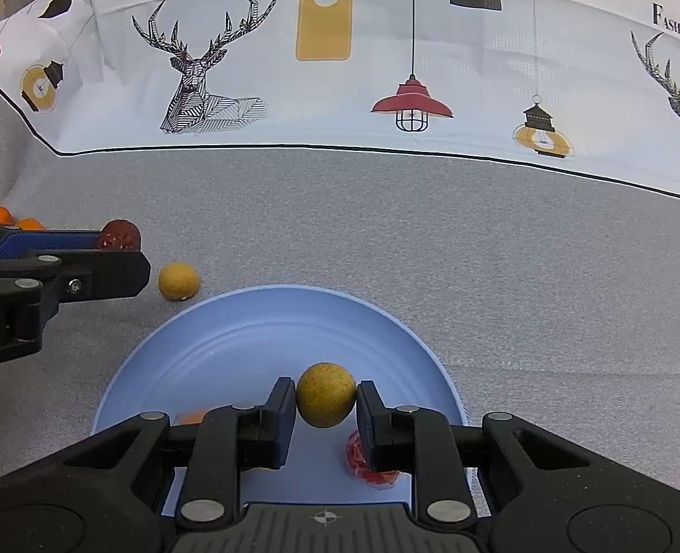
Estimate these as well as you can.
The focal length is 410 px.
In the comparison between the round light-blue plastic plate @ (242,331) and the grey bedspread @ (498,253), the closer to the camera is the round light-blue plastic plate.
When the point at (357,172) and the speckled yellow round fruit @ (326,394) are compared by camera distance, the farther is the point at (357,172).
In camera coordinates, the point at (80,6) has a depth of 41 cm.
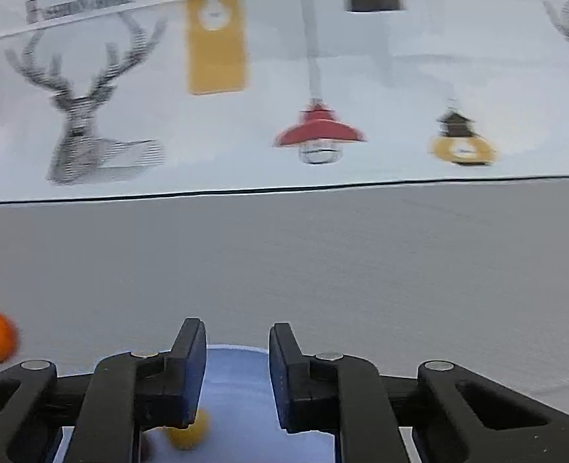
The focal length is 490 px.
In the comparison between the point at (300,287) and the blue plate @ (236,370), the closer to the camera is the blue plate @ (236,370).
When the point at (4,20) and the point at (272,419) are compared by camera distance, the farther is the point at (4,20).
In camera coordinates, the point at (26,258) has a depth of 39 cm.
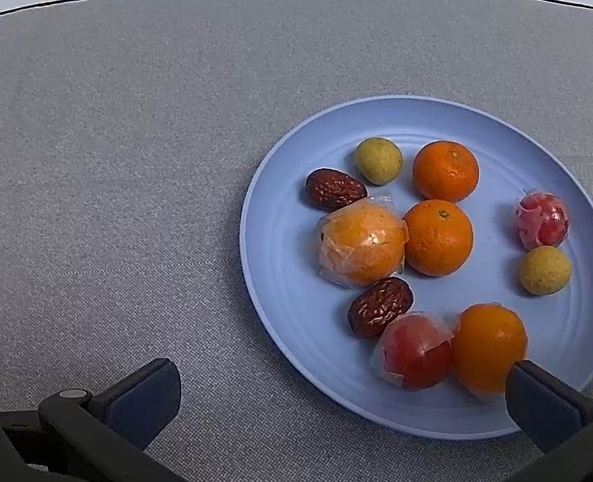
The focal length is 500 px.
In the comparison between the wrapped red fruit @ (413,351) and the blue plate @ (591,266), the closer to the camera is the wrapped red fruit.
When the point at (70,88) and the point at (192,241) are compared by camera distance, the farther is the point at (70,88).
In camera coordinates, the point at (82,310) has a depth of 23 cm.
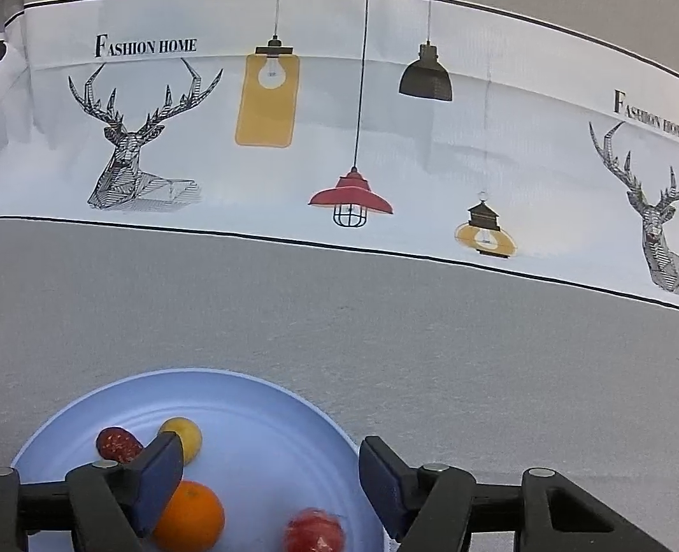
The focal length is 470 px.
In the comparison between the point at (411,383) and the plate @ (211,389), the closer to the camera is the plate @ (211,389).
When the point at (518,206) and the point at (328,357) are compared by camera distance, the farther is the point at (518,206).
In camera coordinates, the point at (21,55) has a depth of 48 cm.
